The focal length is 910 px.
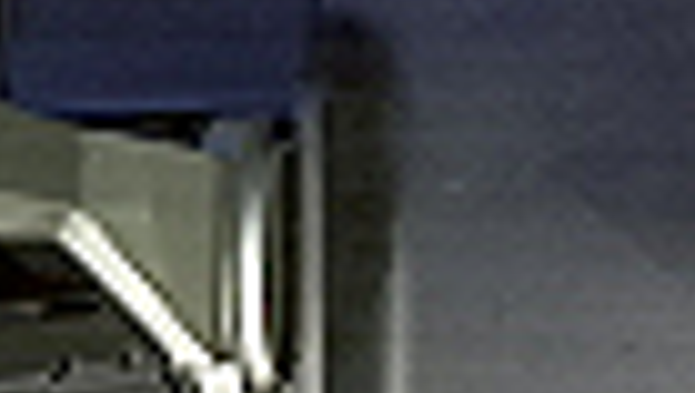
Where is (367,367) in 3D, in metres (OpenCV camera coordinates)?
(0.007, 0.069, 0.370)

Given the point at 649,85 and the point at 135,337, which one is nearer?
the point at 135,337

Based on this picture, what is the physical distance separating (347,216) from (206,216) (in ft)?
0.376

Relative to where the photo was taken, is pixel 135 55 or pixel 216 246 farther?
pixel 135 55

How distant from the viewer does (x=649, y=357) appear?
382mm

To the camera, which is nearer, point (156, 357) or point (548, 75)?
point (156, 357)

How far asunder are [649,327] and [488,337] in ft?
0.206

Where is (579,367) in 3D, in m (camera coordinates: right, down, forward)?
(0.093, 0.070, 0.387)

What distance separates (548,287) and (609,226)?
35mm

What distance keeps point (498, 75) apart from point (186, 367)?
19.1 centimetres

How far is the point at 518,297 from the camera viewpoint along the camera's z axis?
0.393 metres

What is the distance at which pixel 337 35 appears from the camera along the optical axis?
16.39 inches

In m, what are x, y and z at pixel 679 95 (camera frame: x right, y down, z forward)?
(0.134, -0.041, 0.398)

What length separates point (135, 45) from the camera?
1.499 feet

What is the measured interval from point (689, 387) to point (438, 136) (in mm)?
140

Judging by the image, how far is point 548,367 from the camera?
388mm

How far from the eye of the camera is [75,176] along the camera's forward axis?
231 mm

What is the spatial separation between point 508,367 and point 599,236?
6.6 centimetres

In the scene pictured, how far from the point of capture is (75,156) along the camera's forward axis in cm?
23.2

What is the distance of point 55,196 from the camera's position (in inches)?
8.76

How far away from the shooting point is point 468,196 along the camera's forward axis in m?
0.399
